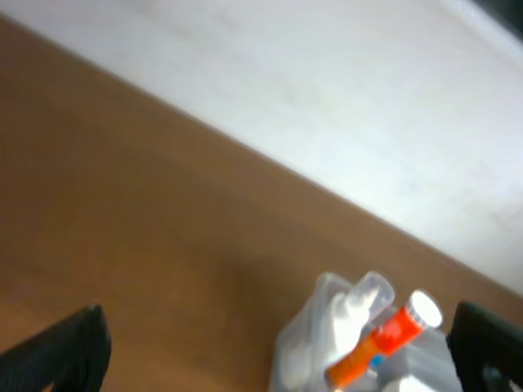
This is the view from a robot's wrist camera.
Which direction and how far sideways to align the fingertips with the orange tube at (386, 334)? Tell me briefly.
Should be 0.099m to the right.
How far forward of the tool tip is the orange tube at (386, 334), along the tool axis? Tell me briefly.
0.177m forward.
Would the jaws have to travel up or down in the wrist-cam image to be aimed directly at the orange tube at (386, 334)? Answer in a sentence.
Go down.
